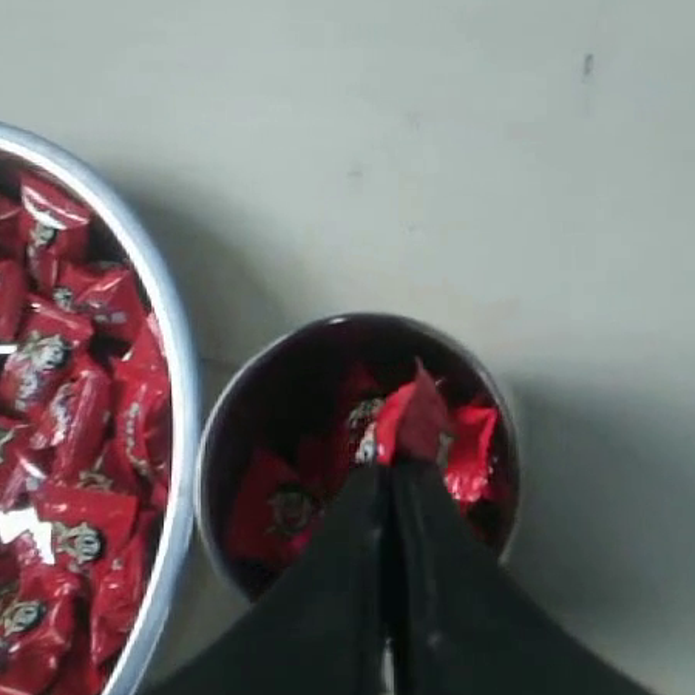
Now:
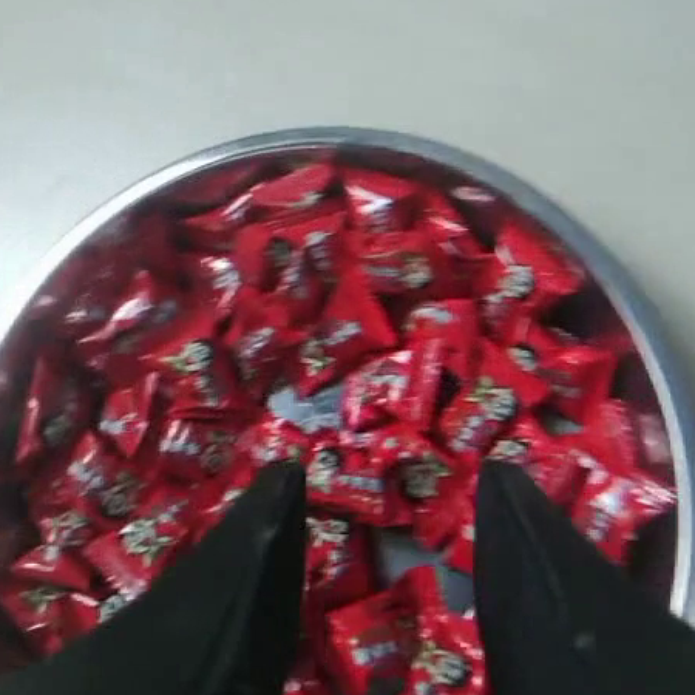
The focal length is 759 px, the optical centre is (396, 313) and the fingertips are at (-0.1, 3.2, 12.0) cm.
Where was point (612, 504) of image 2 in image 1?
[138, 407]
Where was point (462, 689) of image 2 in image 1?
[36, 629]
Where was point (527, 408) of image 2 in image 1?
[76, 348]
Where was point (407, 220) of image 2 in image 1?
out of view
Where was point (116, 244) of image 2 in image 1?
out of view
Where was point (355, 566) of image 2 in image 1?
out of view
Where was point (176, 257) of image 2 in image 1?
out of view
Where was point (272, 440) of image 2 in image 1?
out of view
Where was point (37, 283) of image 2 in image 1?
out of view
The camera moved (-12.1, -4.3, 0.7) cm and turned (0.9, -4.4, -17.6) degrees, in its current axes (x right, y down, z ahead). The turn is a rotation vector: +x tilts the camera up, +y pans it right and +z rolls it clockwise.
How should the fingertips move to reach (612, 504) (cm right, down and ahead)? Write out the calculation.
Match in image 1: (138, 407)
Lens distortion: small
With the camera's turn undone = (138, 407) rotated by (-0.9, 4.4, 17.6) degrees = (183, 345)
Parallax in x = 183 − 612 = -429 px
Pixels from centre = 183 − 396 = -213 px
Depth = (focal length × move right − pixels from centre × move ahead) / parallax = (759 × (-12.1) − (-213) × 0.7) / (-429) = (-9183.9 − (-149.1)) / (-429) = -9034.8 / (-429) = 21.1 cm
Right of the camera = (x − centre x) × depth / focal length = (612 − 396) × 21.1 / 759 = 6.0 cm
Down from the camera = (y − centre y) × depth / focal length = (504 − 313) × 21.1 / 759 = 5.3 cm
Offset = (right, down, depth) − fingertips = (6.0, 5.3, 21.1) − (-0.1, 3.2, 12.0) = (6.1, 2.1, 9.1) cm
Would the fingertips close on that exact spot? no
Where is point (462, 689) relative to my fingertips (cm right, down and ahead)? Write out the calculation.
Match in image 1: (36, 629)
Lens distortion: small
With the camera's turn undone = (36, 629) rotated by (-0.9, 4.4, 17.6) degrees = (26, 520)
Parallax in x = 26 − 462 = -436 px
Pixels from centre = 26 − 396 = -370 px
Depth = (focal length × move right − pixels from centre × move ahead) / parallax = (759 × (-12.1) − (-370) × 0.7) / (-436) = (-9183.9 − (-259)) / (-436) = -8924.9 / (-436) = 20.5 cm
Right of the camera = (x − centre x) × depth / focal length = (462 − 396) × 20.5 / 759 = 1.8 cm
Down from the camera = (y − centre y) × depth / focal length = (689 − 313) × 20.5 / 759 = 10.2 cm
Offset = (right, down, depth) − fingertips = (1.8, 10.2, 20.5) − (-0.1, 3.2, 12.0) = (1.9, 7.0, 8.5) cm
Would the fingertips close on that exact spot? no
